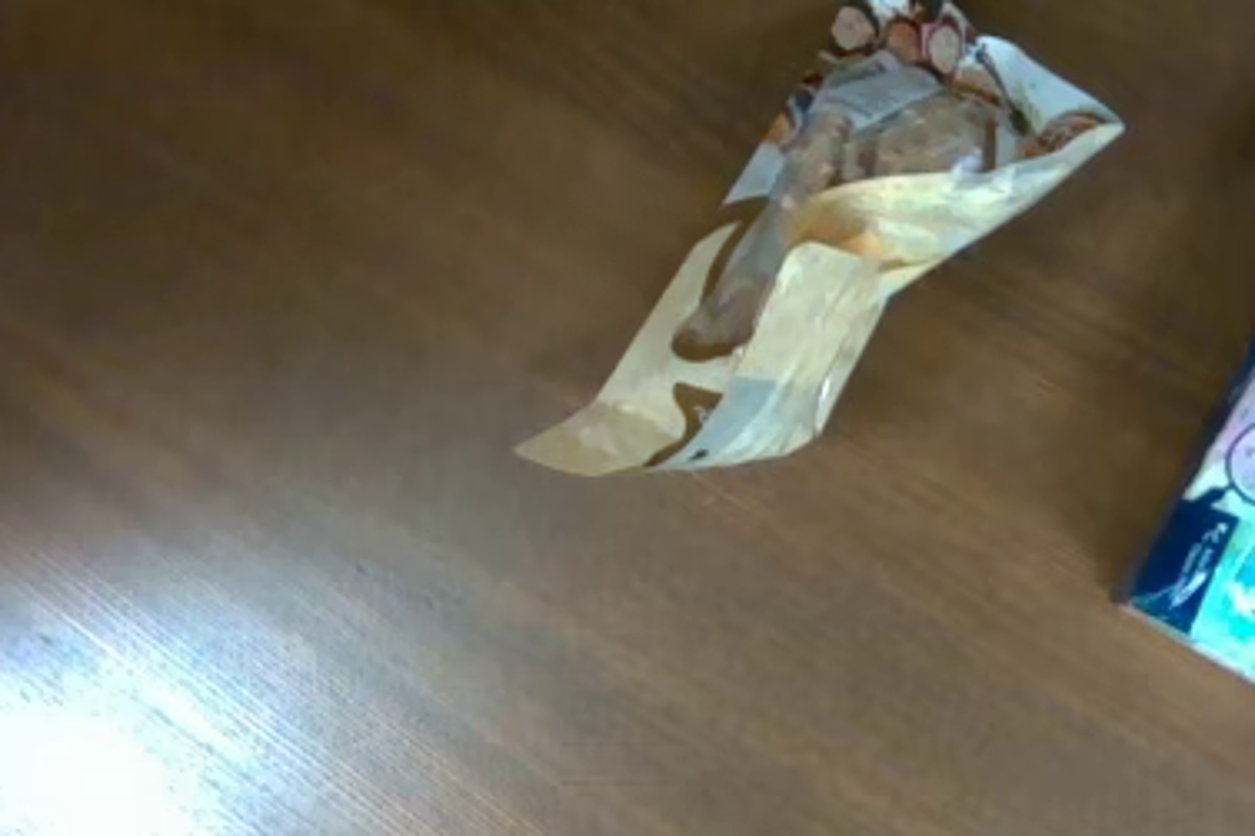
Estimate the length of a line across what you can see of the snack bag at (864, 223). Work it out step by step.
Actual size ≈ 16.5 cm
Edge pixels: (699, 463), (993, 39)
Size in the image = √((993 − 699)² + (463 − 39)²) = 516 px
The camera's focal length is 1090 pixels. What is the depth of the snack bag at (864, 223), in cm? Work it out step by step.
Distance = focal length × actual size ÷ size in the image = 1090 × 16.5 ÷ 516 = 34.9 cm
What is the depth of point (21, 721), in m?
0.45
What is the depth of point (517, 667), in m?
0.42
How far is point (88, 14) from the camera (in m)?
0.45
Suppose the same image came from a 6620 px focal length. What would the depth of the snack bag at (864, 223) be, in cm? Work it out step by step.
Distance = focal length × actual size ÷ size in the image = 6620 × 16.5 ÷ 516 = 211.7 cm
